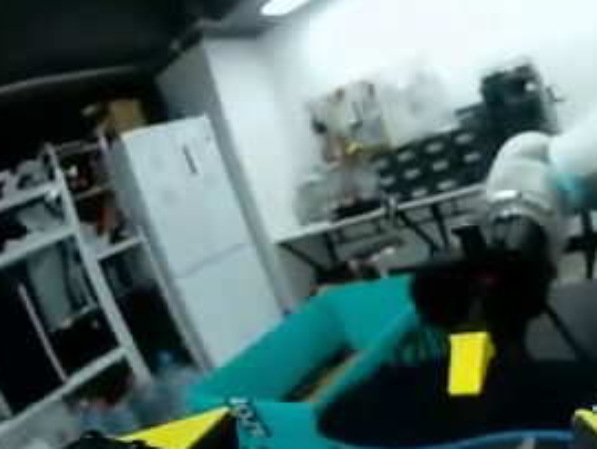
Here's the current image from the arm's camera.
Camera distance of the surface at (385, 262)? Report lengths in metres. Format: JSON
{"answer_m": 3.28}

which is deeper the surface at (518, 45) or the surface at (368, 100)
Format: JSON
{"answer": "surface at (368, 100)"}

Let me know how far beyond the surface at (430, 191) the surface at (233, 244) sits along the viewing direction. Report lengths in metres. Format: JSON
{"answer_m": 0.70}

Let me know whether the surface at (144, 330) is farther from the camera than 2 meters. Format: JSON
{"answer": true}

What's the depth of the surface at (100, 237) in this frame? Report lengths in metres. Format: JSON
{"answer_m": 3.09}

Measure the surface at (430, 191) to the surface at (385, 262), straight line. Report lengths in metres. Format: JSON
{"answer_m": 0.62}

